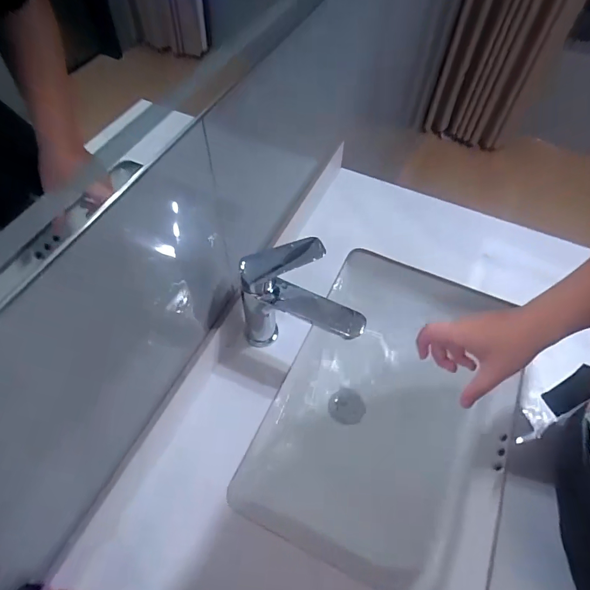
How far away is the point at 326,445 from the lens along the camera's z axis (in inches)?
25.66

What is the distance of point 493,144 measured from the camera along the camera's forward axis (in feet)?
7.305

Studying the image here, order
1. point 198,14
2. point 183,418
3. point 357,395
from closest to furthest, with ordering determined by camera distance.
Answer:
point 183,418 < point 357,395 < point 198,14

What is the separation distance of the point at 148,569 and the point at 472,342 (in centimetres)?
44.5

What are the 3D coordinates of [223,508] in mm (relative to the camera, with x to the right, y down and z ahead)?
(-87, 259, 499)

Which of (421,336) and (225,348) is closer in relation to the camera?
(421,336)

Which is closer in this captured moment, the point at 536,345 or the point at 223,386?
the point at 536,345

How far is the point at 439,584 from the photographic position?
1.619 ft

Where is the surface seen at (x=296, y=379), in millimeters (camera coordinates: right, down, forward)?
(2, 142, 687)

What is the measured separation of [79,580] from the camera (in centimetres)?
43.7

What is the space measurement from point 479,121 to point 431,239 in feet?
5.918

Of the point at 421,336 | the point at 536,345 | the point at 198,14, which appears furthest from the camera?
the point at 198,14

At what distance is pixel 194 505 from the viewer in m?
0.501

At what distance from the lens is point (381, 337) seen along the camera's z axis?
2.365 feet

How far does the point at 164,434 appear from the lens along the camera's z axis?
21.45 inches

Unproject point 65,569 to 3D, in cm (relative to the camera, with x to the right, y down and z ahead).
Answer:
(-24.1, 28.8, 43.2)

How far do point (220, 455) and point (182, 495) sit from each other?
0.204 ft

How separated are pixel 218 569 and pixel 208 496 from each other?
0.078m

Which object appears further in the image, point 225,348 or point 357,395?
point 357,395

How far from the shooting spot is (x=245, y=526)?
49.5cm

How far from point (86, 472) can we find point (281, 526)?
254mm

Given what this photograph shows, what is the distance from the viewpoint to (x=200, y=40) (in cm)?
182.0

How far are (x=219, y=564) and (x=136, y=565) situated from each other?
91mm
